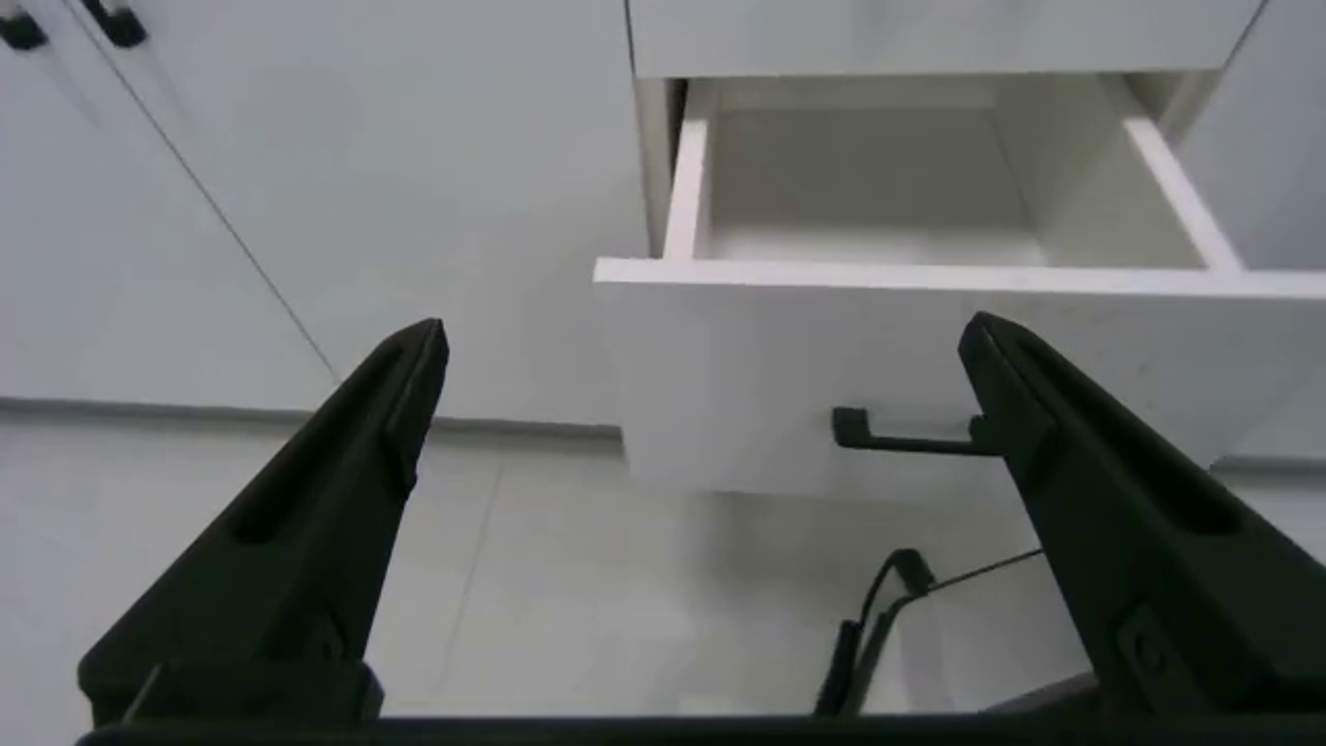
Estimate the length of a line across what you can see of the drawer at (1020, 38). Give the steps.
Physical span ≈ 37.2 cm
Edge pixels: (632, 38), (1237, 38)
Apparent span = 1237 - 632 = 605 px
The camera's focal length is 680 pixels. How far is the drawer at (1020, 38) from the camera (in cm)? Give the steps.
Distance from the camera = focal length * physical span / apparent span = 680 * 37.2 / 605 = 41.8 cm
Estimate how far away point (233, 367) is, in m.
0.773
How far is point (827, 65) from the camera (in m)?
0.439
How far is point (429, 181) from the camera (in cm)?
54.6
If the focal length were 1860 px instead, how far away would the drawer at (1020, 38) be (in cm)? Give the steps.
Distance from the camera = focal length * physical span / apparent span = 1860 * 37.2 / 605 = 114.4 cm
